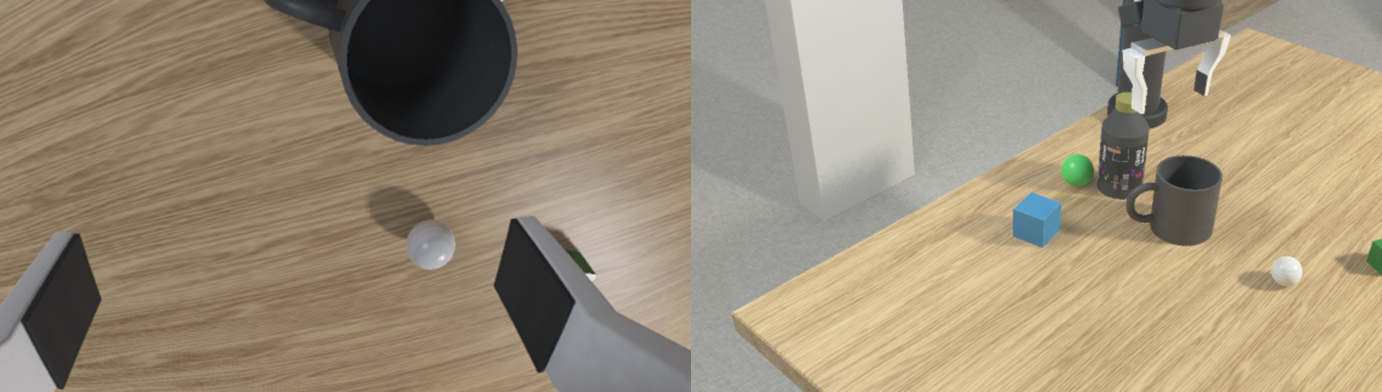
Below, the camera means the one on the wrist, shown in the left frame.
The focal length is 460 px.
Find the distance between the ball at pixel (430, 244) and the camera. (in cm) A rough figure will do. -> about 29 cm
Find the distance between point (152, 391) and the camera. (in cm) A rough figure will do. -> about 41 cm
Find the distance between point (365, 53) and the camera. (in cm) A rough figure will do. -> about 25 cm
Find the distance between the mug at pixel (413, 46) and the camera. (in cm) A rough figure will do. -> about 25 cm
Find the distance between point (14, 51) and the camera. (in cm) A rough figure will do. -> about 23 cm
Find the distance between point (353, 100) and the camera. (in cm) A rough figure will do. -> about 19 cm
